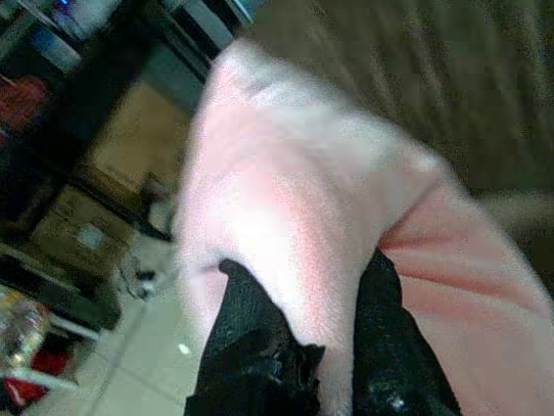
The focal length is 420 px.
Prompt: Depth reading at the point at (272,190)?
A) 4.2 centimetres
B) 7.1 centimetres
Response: B

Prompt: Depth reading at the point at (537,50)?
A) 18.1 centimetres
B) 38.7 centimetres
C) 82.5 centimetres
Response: B

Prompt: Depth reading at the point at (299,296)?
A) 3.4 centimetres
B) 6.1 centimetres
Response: B

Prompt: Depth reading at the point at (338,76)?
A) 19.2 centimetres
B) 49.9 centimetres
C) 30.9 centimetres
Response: B

